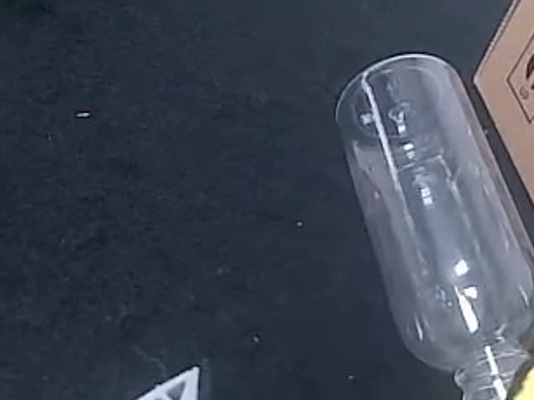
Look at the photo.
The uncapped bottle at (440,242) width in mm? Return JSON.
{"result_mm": 42}
